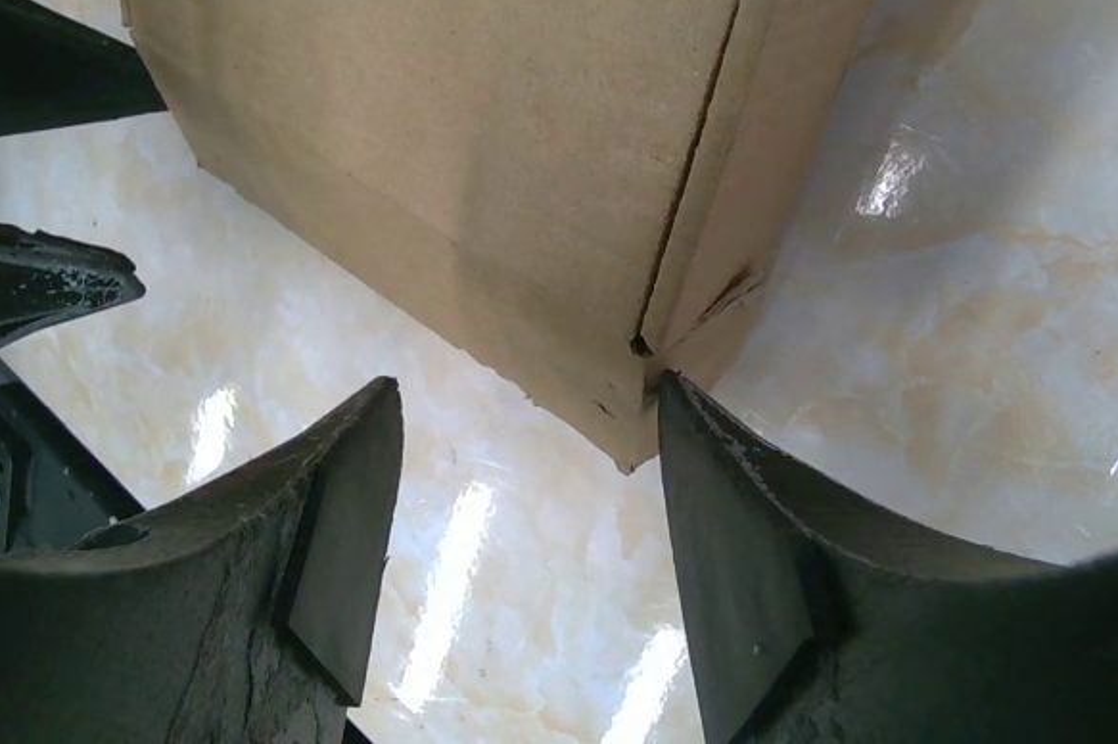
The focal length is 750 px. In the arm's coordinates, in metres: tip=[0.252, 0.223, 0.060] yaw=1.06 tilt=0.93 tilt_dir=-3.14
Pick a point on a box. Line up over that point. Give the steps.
Box: pixel (518, 64)
Going straight down, the gripper lands at: (547, 386)
Offset right in the image ≈ 0.010 m (measured in the arm's xy plane; from this camera angle, the point appears left of the landing spot)
Offset up in the image ≈ 0.060 m
Image right, in the arm's axes = (cos(yaw), sin(yaw)) = (cos(1.06), sin(1.06)) = (0.489, 0.872)
Image up, in the arm's axes = (-sin(yaw), cos(yaw)) = (-0.872, 0.489)
Move = offset right × image right + offset up × image up = 0.010 × (0.489, 0.872) + 0.060 × (-0.872, 0.489) = (-0.047, 0.038) m
New position = tip + move = (0.252, 0.223) + (-0.047, 0.038) = (0.205, 0.261) m
Distance to move = √((-0.047)² + 0.038²) = 0.060 m
Lined up already (within 0.02 m)? 0.060 ≥ 0.02, so no
